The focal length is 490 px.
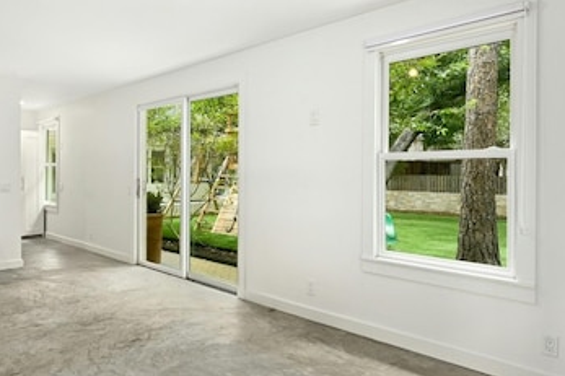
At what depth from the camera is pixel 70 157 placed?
764 centimetres

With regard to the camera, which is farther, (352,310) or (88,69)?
(88,69)

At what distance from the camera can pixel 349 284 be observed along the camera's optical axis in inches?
155

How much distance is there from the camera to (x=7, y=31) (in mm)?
4014

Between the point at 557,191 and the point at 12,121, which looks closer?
the point at 557,191

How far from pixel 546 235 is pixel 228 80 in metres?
3.17

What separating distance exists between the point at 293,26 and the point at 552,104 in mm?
2047

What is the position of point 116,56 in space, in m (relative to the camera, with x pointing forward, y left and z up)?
(4.92, 1.76, 1.39)

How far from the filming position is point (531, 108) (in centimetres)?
300

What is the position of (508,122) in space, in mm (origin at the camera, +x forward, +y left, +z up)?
(3194, -1394, 411)

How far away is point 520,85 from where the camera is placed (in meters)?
3.08

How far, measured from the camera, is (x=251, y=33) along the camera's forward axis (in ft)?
14.0

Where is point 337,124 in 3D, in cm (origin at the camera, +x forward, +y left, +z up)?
(397, -43, 52)

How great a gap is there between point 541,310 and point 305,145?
2075 mm

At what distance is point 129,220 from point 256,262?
246 cm

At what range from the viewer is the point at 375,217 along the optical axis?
3.76 meters

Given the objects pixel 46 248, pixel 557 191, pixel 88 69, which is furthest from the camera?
pixel 46 248

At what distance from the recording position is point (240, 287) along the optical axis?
484 cm

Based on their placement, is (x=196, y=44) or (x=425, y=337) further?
(x=196, y=44)

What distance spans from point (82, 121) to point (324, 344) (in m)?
5.54

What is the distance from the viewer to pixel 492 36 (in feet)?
10.6

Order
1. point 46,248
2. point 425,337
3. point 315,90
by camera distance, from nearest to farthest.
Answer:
point 425,337, point 315,90, point 46,248

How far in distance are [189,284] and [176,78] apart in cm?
239
